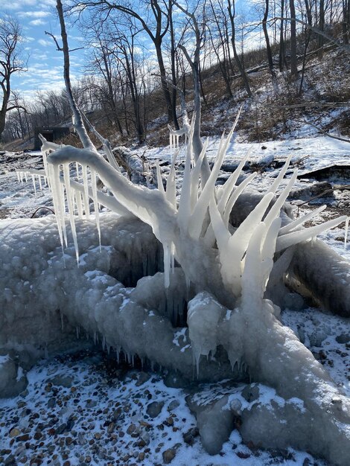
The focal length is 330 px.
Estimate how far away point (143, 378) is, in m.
3.053
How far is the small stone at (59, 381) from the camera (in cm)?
309.2
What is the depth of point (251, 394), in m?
2.504
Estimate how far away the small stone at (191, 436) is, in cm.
248.2
